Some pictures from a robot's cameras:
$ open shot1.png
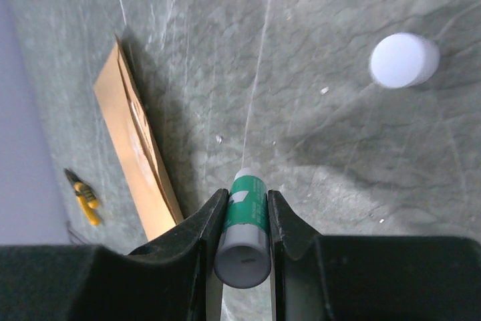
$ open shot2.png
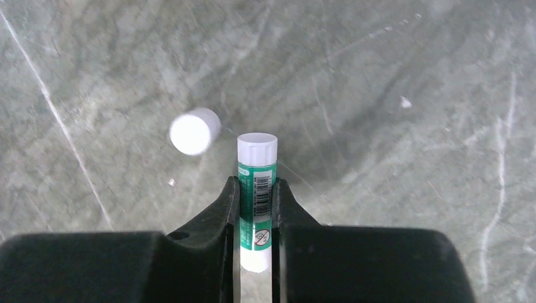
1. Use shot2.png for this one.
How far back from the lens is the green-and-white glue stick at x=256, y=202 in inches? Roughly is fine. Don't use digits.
five inches
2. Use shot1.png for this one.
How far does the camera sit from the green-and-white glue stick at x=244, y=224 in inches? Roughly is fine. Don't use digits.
four inches
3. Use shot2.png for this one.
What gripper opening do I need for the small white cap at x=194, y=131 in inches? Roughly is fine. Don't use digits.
one inch
